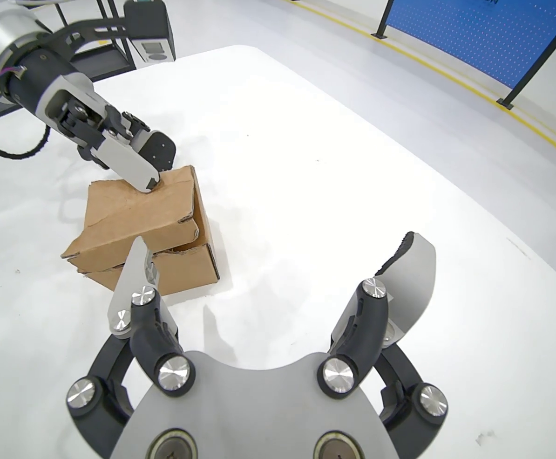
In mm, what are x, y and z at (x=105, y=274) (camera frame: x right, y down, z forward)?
(-125, 33, 153)

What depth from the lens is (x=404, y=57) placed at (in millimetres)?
2091

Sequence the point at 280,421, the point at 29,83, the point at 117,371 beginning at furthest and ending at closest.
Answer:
1. the point at 29,83
2. the point at 117,371
3. the point at 280,421

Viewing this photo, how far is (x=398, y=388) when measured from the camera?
0.08 metres

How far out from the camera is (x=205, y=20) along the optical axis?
2135mm

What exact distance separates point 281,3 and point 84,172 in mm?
3508

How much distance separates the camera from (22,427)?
0.474 ft

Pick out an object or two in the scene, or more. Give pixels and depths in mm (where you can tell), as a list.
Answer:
- blue panel (484, 23)
- carton (177, 261): 173 mm

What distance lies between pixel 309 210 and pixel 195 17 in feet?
9.95

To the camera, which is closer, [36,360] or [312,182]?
[36,360]

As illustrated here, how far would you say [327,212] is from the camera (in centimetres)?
27.5

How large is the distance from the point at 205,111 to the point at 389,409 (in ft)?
1.32

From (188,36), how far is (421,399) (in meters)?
2.77

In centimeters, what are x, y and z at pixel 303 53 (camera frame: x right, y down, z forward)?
(21.3, -156.2, 192.3)

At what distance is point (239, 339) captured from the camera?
0.650 feet

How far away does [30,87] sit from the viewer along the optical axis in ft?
0.49

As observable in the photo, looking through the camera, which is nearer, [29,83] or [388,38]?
[29,83]

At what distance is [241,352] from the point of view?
193mm
